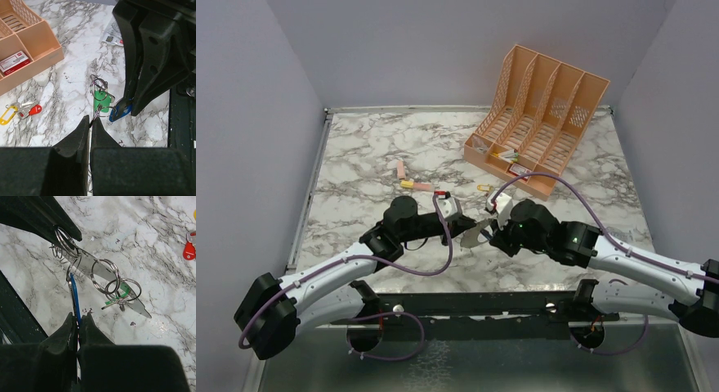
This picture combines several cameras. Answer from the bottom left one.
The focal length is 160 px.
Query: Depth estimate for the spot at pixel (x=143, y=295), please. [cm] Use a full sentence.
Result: Seen from the camera, the spot at pixel (x=143, y=295) lies at a depth of 29.2 cm.
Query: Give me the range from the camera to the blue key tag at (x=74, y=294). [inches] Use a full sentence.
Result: Measured from the camera, the blue key tag at (x=74, y=294) is 4.9 in away.
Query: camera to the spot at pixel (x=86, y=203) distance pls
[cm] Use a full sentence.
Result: Seen from the camera, the spot at pixel (x=86, y=203) lies at a depth of 29.5 cm.
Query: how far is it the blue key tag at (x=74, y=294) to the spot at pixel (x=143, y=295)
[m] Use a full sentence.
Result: The straight-line distance between the blue key tag at (x=74, y=294) and the spot at pixel (x=143, y=295) is 0.194 m.
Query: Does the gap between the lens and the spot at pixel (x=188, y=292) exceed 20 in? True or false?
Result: False.
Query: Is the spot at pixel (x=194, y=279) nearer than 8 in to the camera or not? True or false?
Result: False.
